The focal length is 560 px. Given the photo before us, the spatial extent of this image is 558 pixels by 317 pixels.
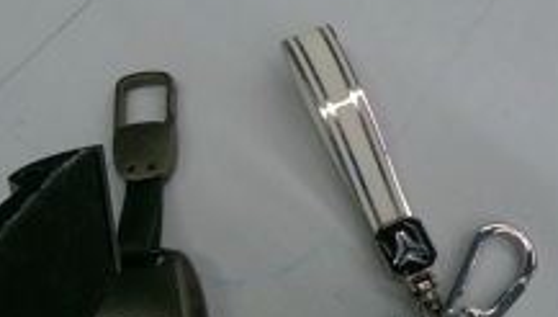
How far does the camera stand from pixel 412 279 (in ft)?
0.556

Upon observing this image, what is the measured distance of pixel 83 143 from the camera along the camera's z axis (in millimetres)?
199

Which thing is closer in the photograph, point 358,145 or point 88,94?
point 358,145

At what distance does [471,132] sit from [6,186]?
0.160m

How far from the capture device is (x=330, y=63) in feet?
0.606

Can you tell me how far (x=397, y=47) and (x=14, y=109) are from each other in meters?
0.141

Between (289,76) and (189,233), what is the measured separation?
0.219 feet

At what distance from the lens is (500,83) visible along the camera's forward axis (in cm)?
20.0

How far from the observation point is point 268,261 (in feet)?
0.590

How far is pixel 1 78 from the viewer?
21.1 cm

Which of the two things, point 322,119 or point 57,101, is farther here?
point 57,101

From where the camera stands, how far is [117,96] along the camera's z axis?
0.201 meters

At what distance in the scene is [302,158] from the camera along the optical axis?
193mm

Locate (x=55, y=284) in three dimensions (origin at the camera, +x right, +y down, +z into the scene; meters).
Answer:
(-0.030, 0.017, 0.078)

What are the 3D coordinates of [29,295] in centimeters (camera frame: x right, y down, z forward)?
(-3.1, 1.7, 7.2)

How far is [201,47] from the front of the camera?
212mm

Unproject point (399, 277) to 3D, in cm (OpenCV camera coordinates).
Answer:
(3.8, 3.7, 17.2)

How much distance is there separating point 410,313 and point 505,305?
0.029 meters

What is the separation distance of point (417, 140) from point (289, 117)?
0.151 feet

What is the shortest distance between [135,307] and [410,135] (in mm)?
105

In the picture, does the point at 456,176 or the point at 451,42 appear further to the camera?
the point at 451,42
